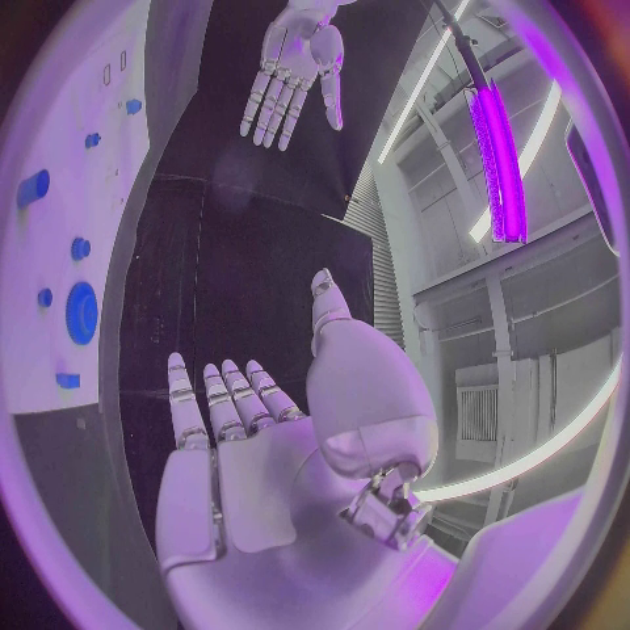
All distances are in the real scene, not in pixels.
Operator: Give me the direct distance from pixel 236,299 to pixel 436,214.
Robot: 2705 mm.
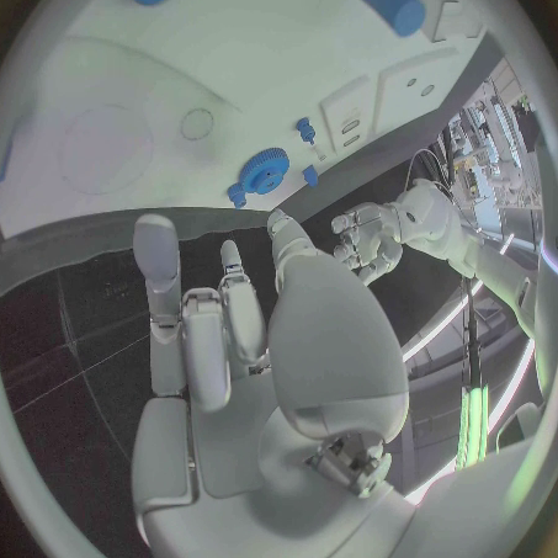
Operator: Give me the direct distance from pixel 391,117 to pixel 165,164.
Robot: 268 mm.
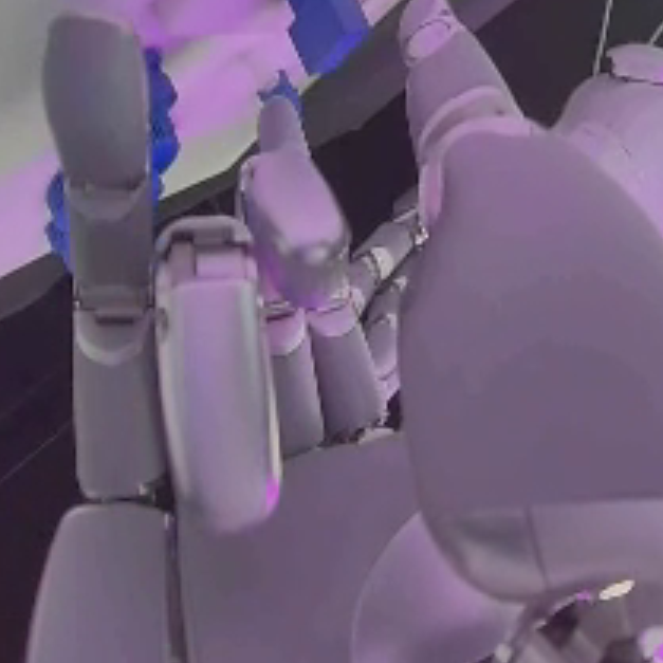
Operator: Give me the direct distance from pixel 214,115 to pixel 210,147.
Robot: 51 mm.
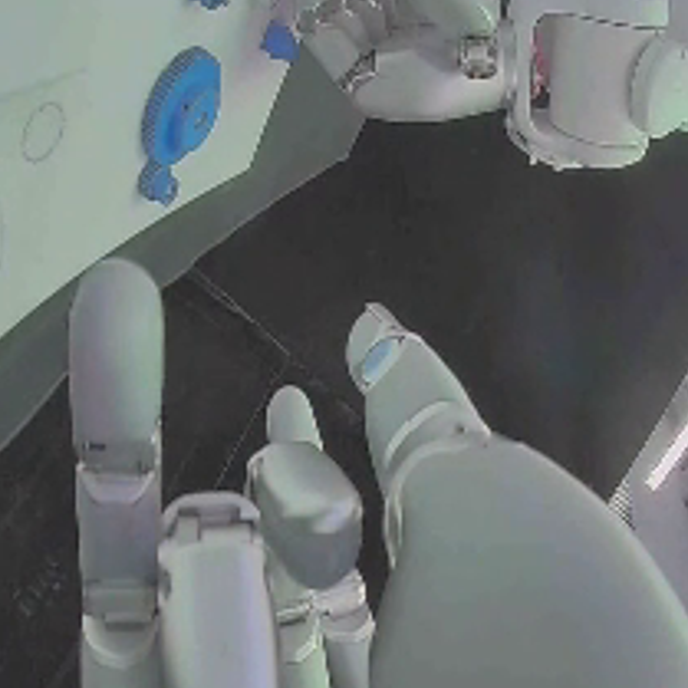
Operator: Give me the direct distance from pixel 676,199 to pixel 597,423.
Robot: 572 mm.
